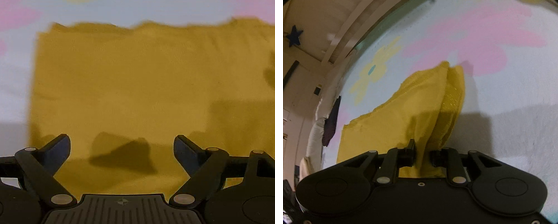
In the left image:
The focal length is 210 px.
> Please report the distance between the lens and the yellow cloth at [167, 86].
(a) 17.0 inches (b) 69.8 inches (c) 34.5 inches (d) 8.4 inches
d
> Measured from the camera, is the spot at [115, 81] farther than the spot at [48, 150]?
(a) No (b) Yes
b
> What's the straight distance from the yellow cloth at [167, 86] over to the spot at [48, 150]?
(a) 10.1 inches (b) 5.6 inches (c) 3.1 inches
b
> What's the z-distance of the spot at [137, 49] from the camera?
(a) 17.6 inches (b) 9.3 inches
b
